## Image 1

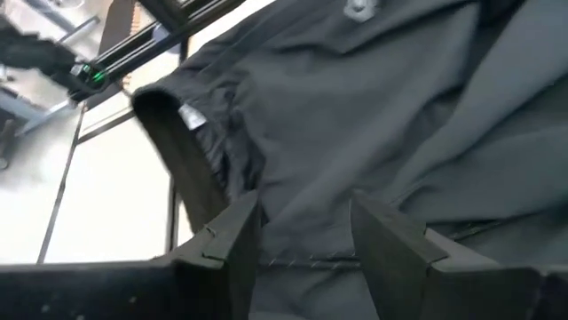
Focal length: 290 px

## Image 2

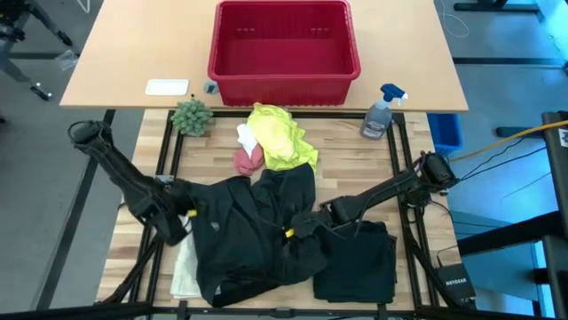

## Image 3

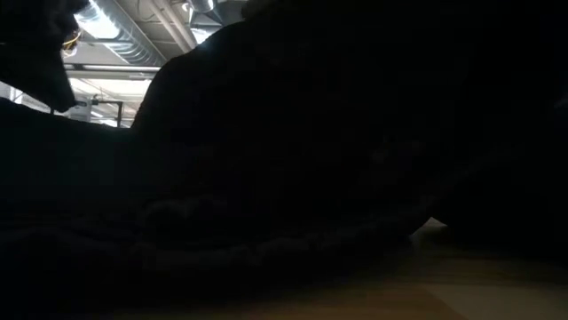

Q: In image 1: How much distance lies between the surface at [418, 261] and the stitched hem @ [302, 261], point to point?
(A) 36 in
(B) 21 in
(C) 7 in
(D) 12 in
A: (C)
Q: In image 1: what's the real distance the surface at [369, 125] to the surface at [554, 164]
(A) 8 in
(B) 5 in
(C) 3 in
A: (B)
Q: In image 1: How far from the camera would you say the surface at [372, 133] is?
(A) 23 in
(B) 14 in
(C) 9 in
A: (C)
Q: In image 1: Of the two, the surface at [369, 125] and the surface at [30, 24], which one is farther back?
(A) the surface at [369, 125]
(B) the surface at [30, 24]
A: (B)
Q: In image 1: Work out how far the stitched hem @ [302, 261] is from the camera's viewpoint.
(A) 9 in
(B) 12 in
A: (A)
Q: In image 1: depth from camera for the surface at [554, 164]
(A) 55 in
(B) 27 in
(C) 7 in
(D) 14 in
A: (C)
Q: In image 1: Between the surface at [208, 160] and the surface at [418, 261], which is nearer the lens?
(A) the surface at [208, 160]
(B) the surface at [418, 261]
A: (B)
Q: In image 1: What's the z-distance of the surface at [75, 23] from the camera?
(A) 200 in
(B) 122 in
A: (B)
